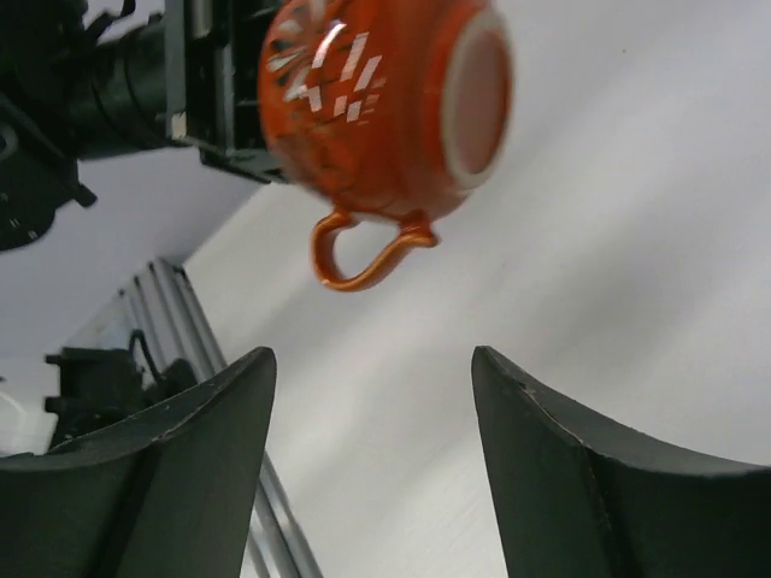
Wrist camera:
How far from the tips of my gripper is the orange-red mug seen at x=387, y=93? 8 cm
